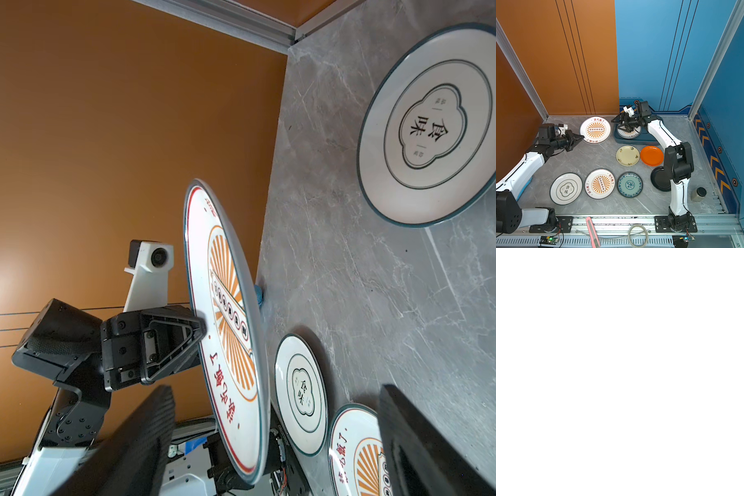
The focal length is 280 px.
pixel (94, 304) depth value - 68.2 cm
camera range to the quatrefoil plate at (441, 124) - 25.9 cm
farther item, pixel (376, 405) vs pixel (129, 147) - Pixel (129, 147)
pixel (322, 121) z-depth - 46.3 cm
greater camera distance (pixel (411, 162), pixel (7, 196)) - Pixel (7, 196)
pixel (176, 32) camera depth - 55.8 cm
